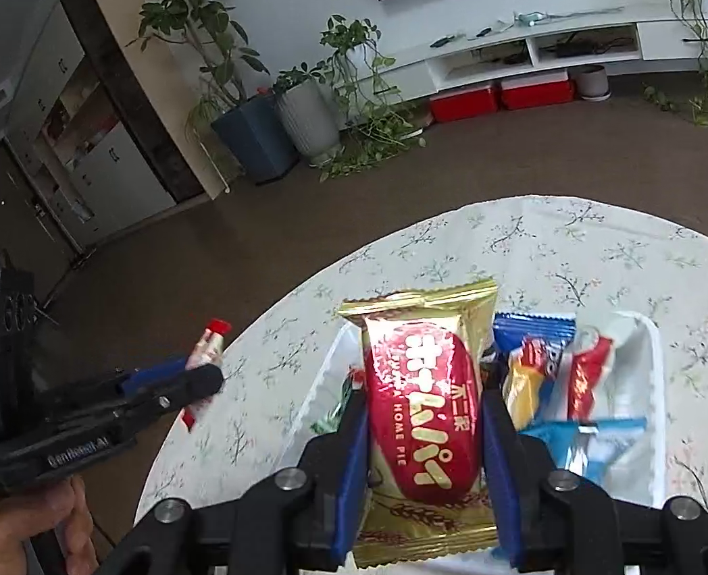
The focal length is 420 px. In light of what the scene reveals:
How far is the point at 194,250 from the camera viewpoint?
246.1 centimetres

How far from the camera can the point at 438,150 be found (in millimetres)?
1830

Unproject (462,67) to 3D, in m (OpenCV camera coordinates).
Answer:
(0.520, -1.150, 1.888)

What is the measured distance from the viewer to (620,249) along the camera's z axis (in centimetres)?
32.9

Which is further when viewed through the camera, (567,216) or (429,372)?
(567,216)

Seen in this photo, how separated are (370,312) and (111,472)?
1885 millimetres

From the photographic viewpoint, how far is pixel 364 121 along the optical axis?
2.053 meters

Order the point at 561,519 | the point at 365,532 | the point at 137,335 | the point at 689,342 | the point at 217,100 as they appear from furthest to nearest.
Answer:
the point at 217,100 → the point at 137,335 → the point at 689,342 → the point at 365,532 → the point at 561,519

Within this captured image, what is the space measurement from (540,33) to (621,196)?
2.910 feet

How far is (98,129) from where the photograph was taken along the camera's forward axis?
3.072 m

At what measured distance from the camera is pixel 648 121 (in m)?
1.266

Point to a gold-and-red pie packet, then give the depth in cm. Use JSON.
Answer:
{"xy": [423, 417], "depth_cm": 10.1}

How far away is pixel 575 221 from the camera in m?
0.382

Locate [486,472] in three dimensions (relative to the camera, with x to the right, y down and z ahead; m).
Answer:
(0.032, 0.046, 0.092)

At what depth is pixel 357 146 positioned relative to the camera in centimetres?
220.3

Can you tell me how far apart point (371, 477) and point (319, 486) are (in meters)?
0.029

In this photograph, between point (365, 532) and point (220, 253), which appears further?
point (220, 253)

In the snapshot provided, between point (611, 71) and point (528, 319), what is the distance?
2.002 m
